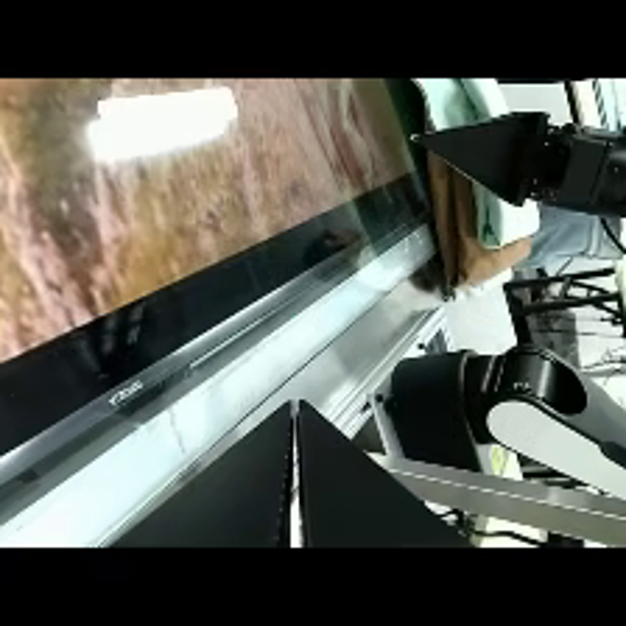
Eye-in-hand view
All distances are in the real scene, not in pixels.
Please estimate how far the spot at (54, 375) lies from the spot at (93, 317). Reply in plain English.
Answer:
From the spot at (54, 375) to the spot at (93, 317) it is 4.4 cm.
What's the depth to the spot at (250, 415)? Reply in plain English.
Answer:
Relative to the camera, the spot at (250, 415) sits at a depth of 48.7 cm.
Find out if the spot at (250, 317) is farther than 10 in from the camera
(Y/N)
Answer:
Y
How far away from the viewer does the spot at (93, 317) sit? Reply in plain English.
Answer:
Seen from the camera, the spot at (93, 317) lies at a depth of 38.5 cm.
